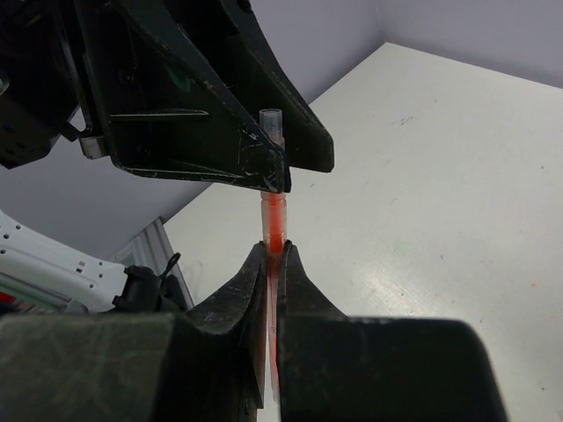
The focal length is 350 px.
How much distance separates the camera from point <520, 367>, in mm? ~369 millimeters
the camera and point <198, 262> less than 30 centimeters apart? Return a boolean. false
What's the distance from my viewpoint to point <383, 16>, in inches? ~32.1 inches
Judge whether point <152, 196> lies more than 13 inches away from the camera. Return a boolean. true
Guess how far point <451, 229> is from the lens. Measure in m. ~0.494 meters
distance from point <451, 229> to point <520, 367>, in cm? ~19.1 centimeters
